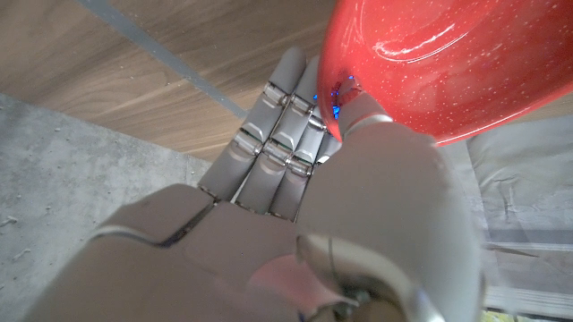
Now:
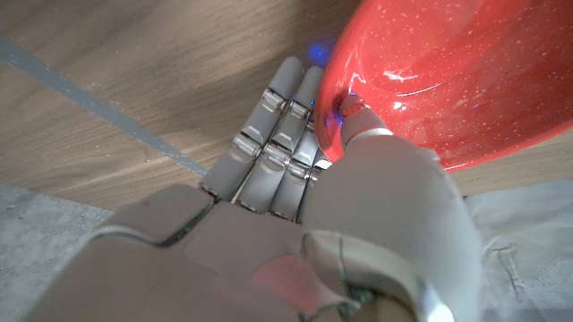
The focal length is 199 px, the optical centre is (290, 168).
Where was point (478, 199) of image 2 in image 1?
[494, 133]
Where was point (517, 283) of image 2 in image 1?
[510, 208]
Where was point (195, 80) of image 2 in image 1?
out of view
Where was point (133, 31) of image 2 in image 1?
out of view
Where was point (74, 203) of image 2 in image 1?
[107, 129]
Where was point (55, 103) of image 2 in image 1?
[78, 16]
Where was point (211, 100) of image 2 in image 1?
[226, 11]
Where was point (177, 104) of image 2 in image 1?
[193, 16]
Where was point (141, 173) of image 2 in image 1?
[163, 98]
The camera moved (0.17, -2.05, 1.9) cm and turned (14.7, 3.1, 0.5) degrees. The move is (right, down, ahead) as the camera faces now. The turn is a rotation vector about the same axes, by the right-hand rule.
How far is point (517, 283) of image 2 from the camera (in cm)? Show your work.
Match in image 1: (510, 208)
Lens distortion: small, but non-square pixels can throw off triangulation
Depth by eye ≈ 31.9 cm
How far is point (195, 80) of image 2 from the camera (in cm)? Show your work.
Match in image 1: out of view, so can't triangulate
Depth by eye ≈ 13.7 cm
